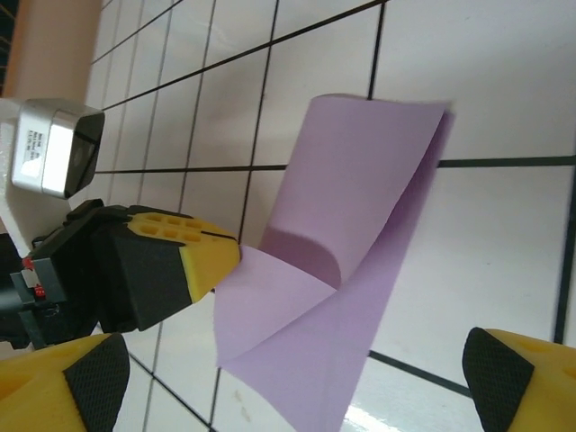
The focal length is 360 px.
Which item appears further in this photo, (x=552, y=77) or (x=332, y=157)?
(x=332, y=157)

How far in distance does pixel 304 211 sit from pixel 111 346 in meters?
0.157

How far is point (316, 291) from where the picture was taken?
0.210 meters

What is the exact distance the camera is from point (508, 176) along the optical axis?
0.150 meters

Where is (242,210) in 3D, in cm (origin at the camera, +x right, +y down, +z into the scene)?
(-3.5, -0.7, 27.5)

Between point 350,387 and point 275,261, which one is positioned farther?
point 275,261

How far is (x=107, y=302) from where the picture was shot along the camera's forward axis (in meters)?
0.196

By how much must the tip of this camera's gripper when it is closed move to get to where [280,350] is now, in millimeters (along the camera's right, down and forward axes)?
(-7, 50, 136)

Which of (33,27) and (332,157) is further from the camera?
(33,27)

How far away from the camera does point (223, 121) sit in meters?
0.310

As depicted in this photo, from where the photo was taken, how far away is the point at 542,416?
66 mm

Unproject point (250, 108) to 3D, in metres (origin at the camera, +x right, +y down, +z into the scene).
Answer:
(-0.030, -0.089, 0.285)

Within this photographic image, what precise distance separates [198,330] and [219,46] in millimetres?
258

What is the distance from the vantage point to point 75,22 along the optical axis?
672mm

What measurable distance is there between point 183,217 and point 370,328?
0.428 ft

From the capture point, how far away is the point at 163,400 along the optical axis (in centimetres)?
32.0

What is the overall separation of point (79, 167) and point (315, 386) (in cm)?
17.7

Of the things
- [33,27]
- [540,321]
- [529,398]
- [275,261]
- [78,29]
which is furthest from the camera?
[78,29]

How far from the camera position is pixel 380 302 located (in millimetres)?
184

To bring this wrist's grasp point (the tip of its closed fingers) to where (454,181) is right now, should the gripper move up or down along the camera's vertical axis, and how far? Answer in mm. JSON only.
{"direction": "up", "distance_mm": 52}

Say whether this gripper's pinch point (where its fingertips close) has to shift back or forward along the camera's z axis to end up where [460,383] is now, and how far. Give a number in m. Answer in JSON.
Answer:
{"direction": "forward", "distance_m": 0.060}

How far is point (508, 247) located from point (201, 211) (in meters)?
0.240

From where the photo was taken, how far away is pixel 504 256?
14.8 centimetres

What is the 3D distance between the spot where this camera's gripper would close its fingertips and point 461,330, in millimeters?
98

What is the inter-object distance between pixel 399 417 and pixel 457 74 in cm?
16.8

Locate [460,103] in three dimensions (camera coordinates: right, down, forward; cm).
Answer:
(8.3, -5.6, 16.9)

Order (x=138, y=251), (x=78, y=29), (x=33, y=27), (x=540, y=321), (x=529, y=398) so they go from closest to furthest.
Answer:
1. (x=529, y=398)
2. (x=540, y=321)
3. (x=138, y=251)
4. (x=33, y=27)
5. (x=78, y=29)
